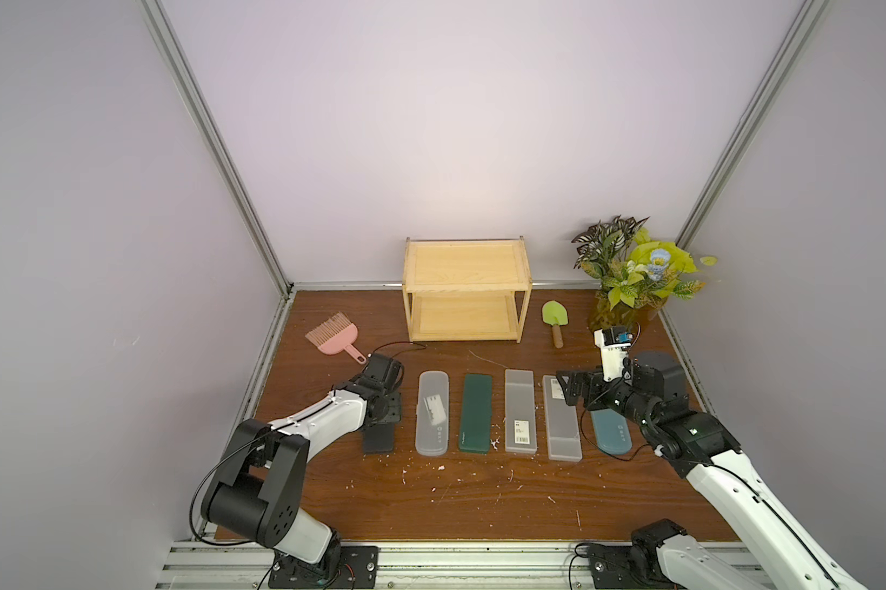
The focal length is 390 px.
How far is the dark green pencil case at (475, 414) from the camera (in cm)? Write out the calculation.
Edge pixels: (474, 453), (476, 374)
Real size ≈ 19.9 cm
Size in pixels = sqrt((476 - 474)^2 + (453 - 374)^2) = 79 px
Depth = focal length * real size / size in pixels = 390 * 19.9 / 79 = 98.2 cm
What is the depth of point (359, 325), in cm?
113.4
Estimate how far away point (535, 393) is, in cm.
97.4
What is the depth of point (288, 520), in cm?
47.1
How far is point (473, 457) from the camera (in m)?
0.887
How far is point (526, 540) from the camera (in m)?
0.782
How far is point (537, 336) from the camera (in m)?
1.095
